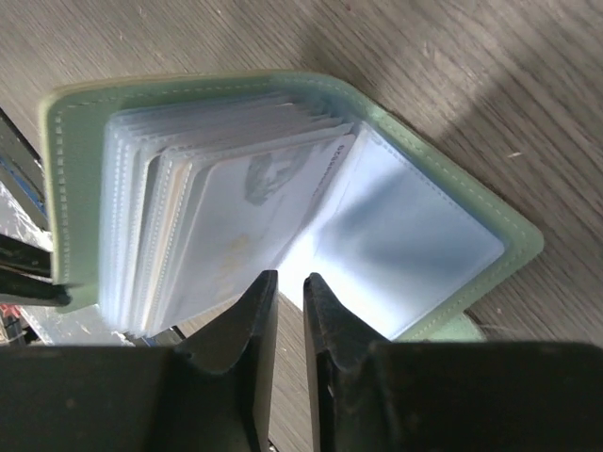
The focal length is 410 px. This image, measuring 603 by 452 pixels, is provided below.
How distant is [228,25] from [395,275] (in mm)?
107

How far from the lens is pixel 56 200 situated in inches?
3.89

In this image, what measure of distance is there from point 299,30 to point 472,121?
6.0 cm

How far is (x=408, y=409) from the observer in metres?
0.032

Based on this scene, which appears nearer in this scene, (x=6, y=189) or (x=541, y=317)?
(x=541, y=317)

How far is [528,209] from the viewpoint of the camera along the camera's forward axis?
0.367 ft

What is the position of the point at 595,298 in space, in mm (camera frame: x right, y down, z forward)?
(81, 20, 112)

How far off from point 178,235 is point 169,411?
0.233ft

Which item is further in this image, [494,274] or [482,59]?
[494,274]

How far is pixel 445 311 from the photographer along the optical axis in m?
0.143

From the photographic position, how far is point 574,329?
0.119 metres

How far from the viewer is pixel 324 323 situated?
0.093m

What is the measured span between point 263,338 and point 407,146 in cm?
6.9

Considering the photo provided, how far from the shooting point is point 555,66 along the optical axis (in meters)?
0.093

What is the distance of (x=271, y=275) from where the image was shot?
137 mm

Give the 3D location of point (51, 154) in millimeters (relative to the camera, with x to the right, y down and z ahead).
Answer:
(-56, -16, 90)

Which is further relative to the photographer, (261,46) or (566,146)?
(261,46)

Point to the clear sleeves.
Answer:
(415, 235)
